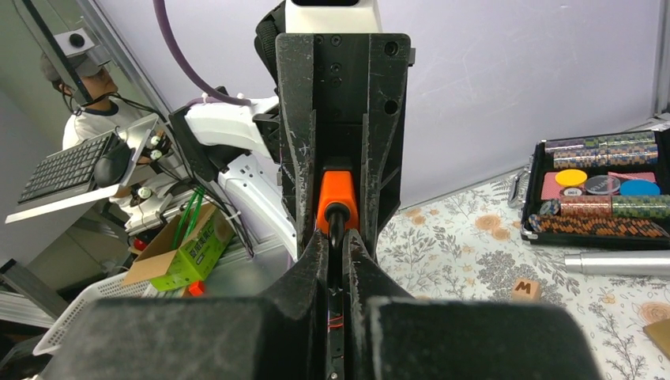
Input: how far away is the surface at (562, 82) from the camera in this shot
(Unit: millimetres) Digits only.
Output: 735
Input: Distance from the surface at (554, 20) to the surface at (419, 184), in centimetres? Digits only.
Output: 43.0
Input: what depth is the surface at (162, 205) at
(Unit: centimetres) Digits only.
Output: 131.9
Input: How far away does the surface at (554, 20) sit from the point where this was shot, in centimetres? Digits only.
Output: 67.0
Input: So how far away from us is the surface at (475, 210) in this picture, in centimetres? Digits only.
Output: 69.7
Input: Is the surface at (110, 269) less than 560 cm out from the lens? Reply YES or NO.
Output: YES
